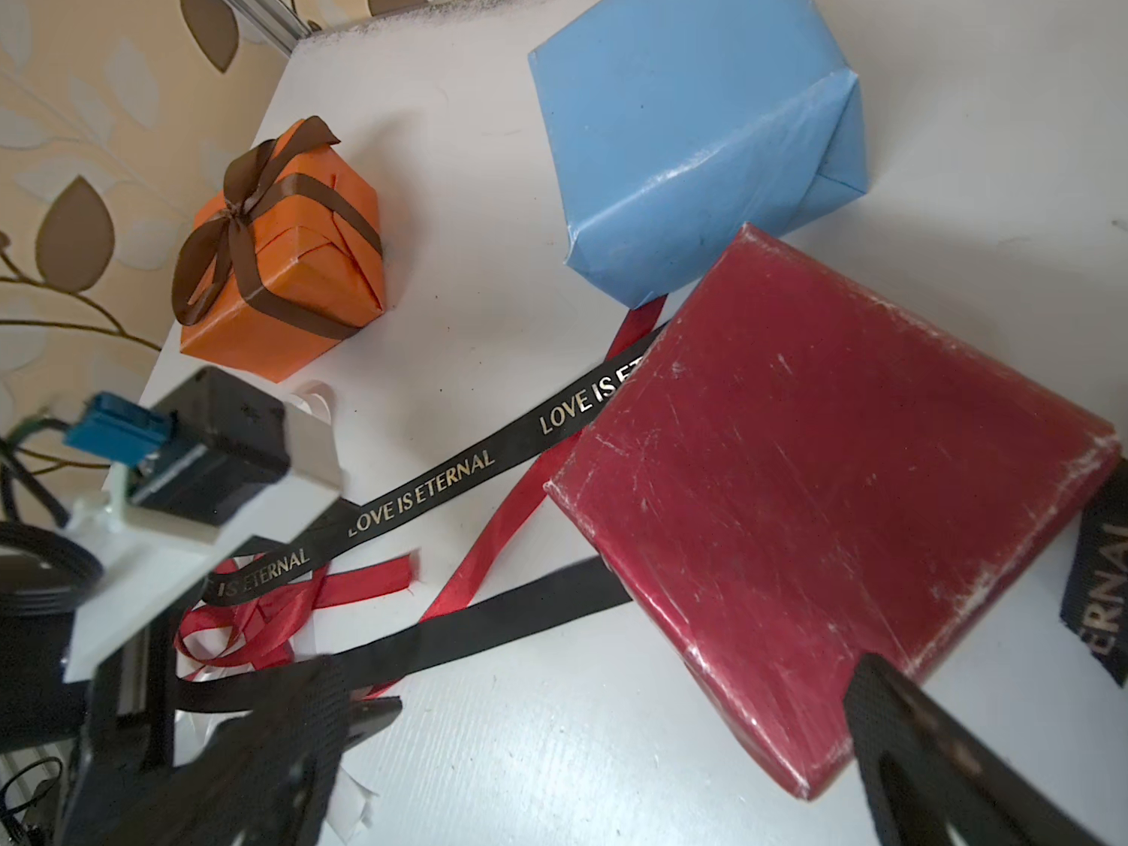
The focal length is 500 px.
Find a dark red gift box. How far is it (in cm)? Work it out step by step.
Pixel: (820, 480)
Endpoints: (668, 636), (944, 333)
Apparent size = √((944 − 668)² + (636 − 333)²) = 410 px
Actual size ≈ 12.8 cm
Depth = focal length × actual size / apparent size = 500 × 12.8 / 410 = 15.6 cm
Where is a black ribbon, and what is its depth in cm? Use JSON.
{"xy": [1115, 562], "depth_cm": 17.0}
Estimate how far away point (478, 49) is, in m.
0.45
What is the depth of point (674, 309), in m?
0.29
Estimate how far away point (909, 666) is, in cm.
14.2
